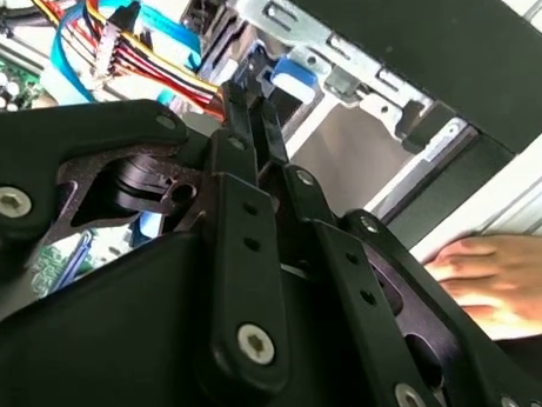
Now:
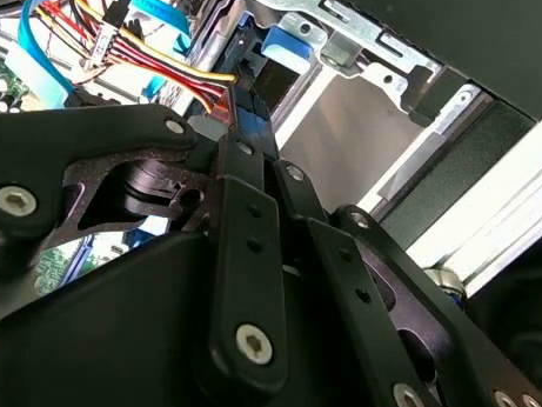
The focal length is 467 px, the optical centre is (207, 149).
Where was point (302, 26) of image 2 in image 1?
[309, 58]
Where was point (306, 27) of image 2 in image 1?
[312, 59]
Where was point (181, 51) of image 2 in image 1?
[192, 68]
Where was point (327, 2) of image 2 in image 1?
[333, 40]
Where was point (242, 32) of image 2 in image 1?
[252, 57]
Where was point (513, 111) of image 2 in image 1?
[495, 144]
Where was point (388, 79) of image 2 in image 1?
[384, 109]
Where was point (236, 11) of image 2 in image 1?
[248, 38]
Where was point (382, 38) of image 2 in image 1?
[381, 73]
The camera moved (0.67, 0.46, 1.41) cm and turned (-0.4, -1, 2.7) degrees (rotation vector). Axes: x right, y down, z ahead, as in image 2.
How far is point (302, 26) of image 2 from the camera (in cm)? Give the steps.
Match in image 1: (309, 58)
Lens distortion: small
Without the rotation = (309, 58) rotated by (0.4, 1, -2.7) degrees = (313, 49)
Disparity in y = 49 - 26 = 23 px
Pixels from centre = 49 - 149 = -100 px
Depth = (focal length × move down - pixels from centre × move ahead) / disparity = (467 × 0.46 - (-100) × 1.41) / 23 = (214.82 - (-141)) / 23 = 355.82 / 23 = 15.5 cm
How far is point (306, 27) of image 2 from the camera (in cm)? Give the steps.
Match in image 1: (312, 59)
Lens distortion: small
Without the rotation = (312, 59) rotated by (0.4, 1, -2.7) degrees = (316, 50)
Disparity in y = 50 - 27 = 23 px
Pixels from centre = 50 - 149 = -99 px
Depth = (focal length × move down - pixels from centre × move ahead) / disparity = (467 × 0.46 - (-99) × 1.41) / 23 = (214.82 - (-139.59)) / 23 = 354.41 / 23 = 15.4 cm
